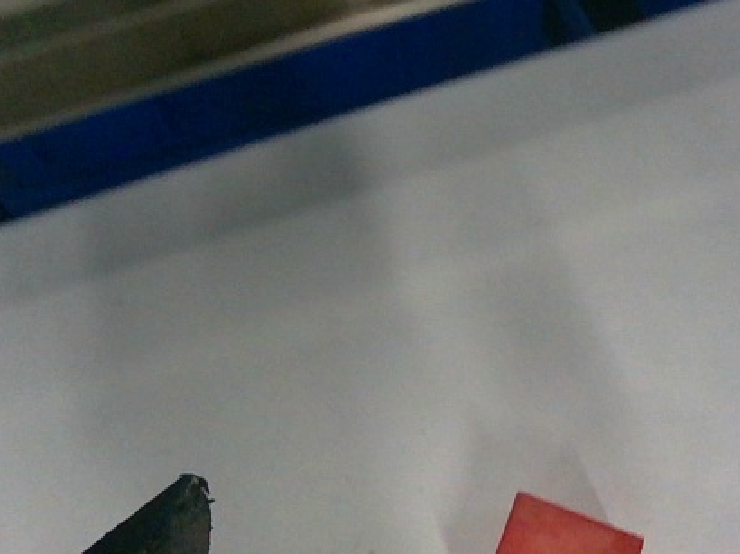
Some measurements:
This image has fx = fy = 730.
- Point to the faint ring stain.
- I can't spot any faint ring stain.
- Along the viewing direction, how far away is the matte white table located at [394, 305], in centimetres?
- 25.5cm.
